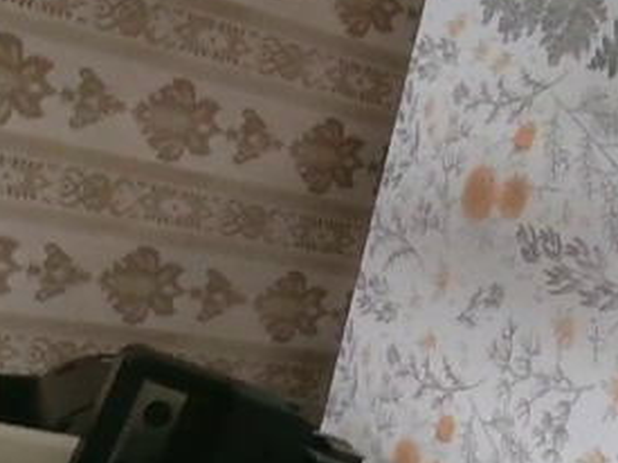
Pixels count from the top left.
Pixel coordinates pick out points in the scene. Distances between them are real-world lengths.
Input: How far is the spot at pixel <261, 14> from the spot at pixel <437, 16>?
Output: Around 5.9 in
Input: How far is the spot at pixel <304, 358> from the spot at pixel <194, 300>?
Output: Around 4.8 in
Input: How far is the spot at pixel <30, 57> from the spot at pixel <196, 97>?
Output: Around 5.1 in
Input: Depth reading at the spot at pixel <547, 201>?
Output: Around 21.0 in
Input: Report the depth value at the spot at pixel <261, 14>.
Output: Around 29.5 in
